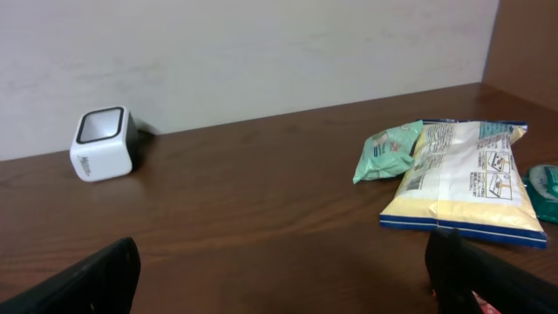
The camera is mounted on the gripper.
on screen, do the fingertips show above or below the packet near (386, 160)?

Below.

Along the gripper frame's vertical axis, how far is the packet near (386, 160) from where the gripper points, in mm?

87 mm down.

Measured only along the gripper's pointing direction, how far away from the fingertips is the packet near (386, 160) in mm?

261 mm.

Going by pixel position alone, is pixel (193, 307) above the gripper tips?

No.

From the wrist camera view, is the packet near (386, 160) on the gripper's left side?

No.

